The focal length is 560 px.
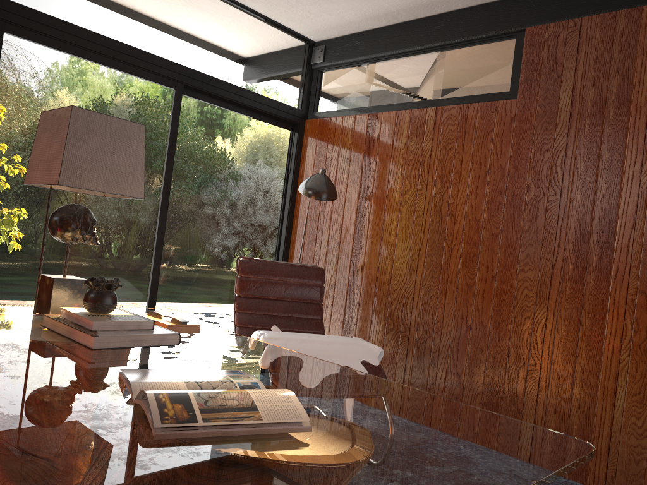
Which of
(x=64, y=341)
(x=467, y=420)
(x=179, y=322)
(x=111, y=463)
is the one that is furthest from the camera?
(x=179, y=322)

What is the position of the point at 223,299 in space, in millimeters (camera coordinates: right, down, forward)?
(-704, 405, 3965)

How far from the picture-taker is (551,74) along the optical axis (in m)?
3.05

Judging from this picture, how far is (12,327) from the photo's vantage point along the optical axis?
172cm

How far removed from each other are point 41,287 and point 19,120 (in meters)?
1.28

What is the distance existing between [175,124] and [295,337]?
164 cm

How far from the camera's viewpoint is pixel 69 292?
199 cm

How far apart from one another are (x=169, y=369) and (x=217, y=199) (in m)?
2.52

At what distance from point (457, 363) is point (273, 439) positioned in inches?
96.0

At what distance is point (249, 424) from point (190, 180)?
2.85m

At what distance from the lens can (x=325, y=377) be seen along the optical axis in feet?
5.10

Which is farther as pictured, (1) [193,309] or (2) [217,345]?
(1) [193,309]

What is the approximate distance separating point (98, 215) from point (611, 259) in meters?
2.75

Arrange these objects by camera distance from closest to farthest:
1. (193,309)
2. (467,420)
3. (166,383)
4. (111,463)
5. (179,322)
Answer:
(111,463)
(166,383)
(467,420)
(179,322)
(193,309)

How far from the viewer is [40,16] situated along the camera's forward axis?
2.88m

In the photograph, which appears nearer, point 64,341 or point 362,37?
point 64,341

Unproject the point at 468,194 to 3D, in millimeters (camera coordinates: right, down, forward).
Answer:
(858, -286, 3315)

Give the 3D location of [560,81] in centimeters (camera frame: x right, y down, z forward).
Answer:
(127, -87, 301)

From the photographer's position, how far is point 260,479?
838 mm

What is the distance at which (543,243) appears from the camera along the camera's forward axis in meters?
2.99

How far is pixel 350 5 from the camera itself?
11.9ft

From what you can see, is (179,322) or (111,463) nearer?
(111,463)

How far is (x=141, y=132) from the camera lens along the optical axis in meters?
2.07
